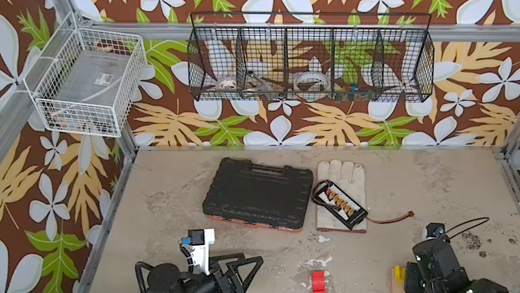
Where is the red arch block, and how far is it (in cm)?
(319, 282), 94.2 cm
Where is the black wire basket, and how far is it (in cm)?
(356, 57), 98.5 cm
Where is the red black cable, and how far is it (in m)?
(411, 214), 1.069 m
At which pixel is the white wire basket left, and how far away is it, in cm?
(83, 88), 85.8 cm
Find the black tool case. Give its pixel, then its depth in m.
(240, 192), 1.057 m
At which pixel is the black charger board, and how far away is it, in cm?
(328, 194), 106.8 cm
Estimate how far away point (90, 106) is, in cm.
76.9
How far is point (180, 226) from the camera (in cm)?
105.2
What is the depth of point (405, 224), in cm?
106.8
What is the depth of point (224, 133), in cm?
123.3
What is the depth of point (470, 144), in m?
1.266
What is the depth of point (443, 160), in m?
1.211
